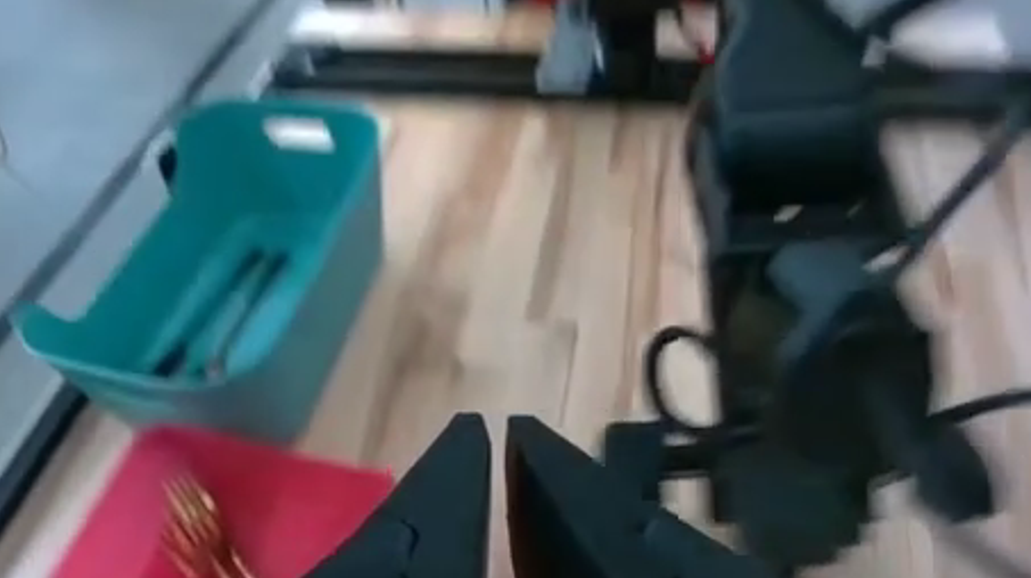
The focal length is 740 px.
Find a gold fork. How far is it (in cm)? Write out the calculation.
Position in the image: (199, 545)
Opposite edges: (177, 564), (226, 535)
Apparent span = sqrt((226 - 177)**2 + (564 - 535)**2) = 57 px
True span ~ 3.7 cm
Distance from the camera = focal length * true span / apparent span = 740 * 3.7 / 57 = 48.0 cm
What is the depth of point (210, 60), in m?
2.555
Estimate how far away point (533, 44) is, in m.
0.800
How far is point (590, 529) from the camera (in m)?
0.070
